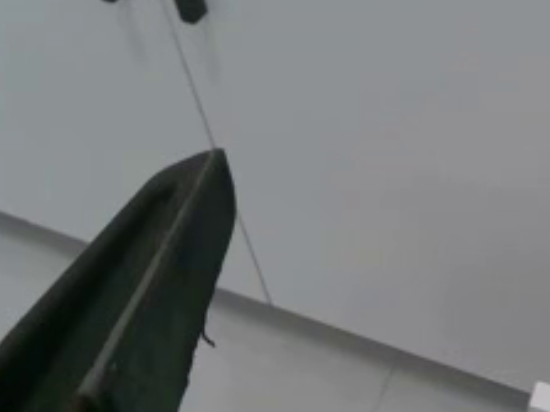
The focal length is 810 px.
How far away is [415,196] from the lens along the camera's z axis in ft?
2.251

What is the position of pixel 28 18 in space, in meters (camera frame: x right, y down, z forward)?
(-0.206, -0.164, 0.776)

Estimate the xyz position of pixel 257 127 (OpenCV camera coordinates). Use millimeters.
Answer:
(-12, -68, 725)

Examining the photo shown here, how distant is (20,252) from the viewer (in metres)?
1.249

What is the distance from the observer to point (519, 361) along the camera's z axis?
2.647 ft

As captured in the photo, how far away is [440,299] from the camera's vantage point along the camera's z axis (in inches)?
31.09

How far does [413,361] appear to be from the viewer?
3.383 ft

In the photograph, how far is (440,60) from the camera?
0.558 metres

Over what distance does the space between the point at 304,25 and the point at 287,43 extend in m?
0.028

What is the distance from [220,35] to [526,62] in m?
0.251

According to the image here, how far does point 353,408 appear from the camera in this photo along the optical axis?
101.0cm

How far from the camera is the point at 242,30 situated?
2.103 ft

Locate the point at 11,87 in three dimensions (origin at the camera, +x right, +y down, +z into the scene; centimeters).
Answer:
(-25.0, -11.7, 88.1)

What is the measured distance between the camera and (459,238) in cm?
70.1
